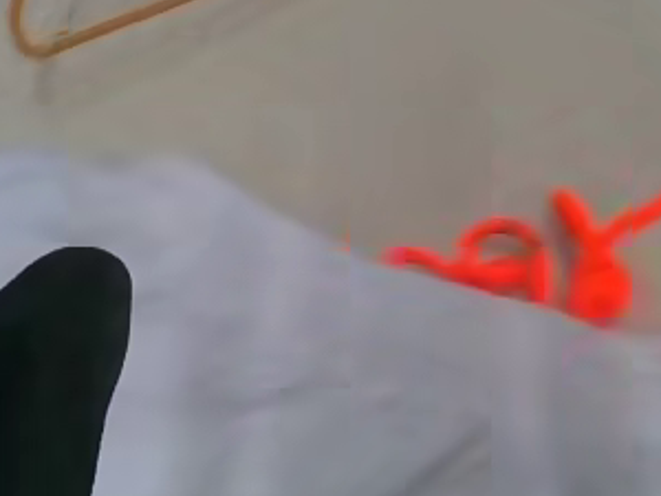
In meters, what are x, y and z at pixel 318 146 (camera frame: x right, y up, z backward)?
(-0.004, 0.033, -0.286)

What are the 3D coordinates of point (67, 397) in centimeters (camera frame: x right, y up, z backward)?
(-2.5, -1.4, -8.2)

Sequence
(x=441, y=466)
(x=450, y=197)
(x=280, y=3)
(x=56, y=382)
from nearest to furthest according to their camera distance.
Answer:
(x=56, y=382), (x=441, y=466), (x=450, y=197), (x=280, y=3)

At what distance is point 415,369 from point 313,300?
0.033 metres

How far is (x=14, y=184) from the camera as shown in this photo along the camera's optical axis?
10.26 inches

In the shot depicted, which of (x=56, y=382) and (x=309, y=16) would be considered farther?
(x=309, y=16)

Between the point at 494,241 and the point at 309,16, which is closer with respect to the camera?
the point at 494,241

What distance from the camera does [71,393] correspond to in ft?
0.272

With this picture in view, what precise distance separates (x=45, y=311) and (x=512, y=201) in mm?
189

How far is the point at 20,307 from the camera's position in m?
0.083

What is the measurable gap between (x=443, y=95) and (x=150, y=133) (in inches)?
4.11

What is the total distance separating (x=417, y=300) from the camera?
0.721 ft

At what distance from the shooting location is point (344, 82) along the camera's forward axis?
30.3 centimetres

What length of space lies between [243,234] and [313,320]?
3.5 centimetres

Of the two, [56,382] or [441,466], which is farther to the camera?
[441,466]

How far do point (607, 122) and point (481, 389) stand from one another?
0.106 meters

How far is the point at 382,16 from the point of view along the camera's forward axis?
12.54 inches

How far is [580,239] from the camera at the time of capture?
23.4 cm

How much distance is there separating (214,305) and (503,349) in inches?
2.95

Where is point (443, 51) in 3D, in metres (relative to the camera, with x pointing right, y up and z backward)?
(0.039, 0.068, -0.300)

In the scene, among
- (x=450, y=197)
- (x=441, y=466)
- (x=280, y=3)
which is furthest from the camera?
(x=280, y=3)

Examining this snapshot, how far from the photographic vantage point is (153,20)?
35.2cm

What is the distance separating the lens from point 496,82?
11.24 inches
